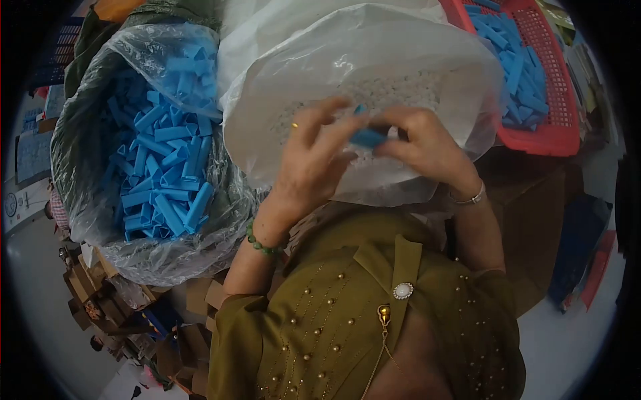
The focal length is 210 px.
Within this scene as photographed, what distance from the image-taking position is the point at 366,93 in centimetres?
27.9

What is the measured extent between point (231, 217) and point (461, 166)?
0.383 metres

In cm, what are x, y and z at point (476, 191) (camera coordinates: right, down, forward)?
(17.2, -1.6, 17.6)

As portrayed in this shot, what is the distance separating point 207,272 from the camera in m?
0.433

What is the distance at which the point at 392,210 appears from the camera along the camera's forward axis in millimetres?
353

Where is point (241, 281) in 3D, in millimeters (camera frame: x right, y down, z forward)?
(-112, 110, 272)

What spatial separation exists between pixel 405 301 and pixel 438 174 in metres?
0.128

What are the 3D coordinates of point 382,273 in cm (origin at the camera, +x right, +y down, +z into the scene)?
(6.8, 7.1, 20.1)

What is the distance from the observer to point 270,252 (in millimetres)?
255

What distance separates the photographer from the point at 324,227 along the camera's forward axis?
0.358 metres

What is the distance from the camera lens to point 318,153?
0.177 meters

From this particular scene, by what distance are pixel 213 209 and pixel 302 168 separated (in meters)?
0.264

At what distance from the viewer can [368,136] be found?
0.753 feet

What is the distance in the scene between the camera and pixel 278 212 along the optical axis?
0.224 meters

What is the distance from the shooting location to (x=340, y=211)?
0.387 m
